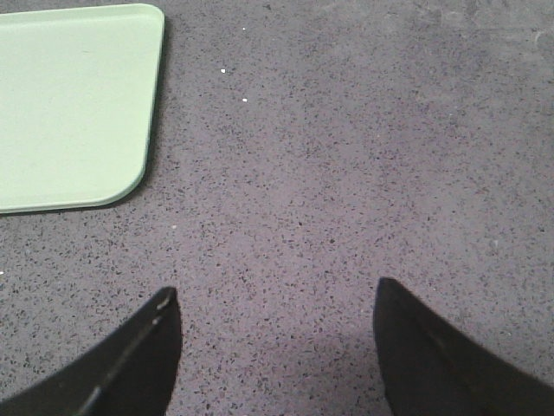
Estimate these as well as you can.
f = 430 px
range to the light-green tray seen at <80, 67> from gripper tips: 40.6 cm
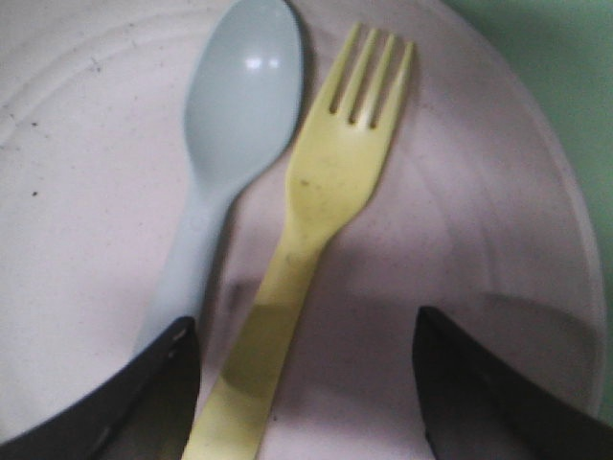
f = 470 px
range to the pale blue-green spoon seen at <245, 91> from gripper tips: 7.1 cm
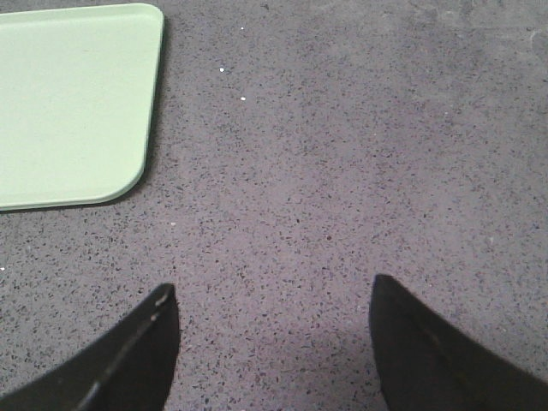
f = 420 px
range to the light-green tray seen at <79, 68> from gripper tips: 40.4 cm
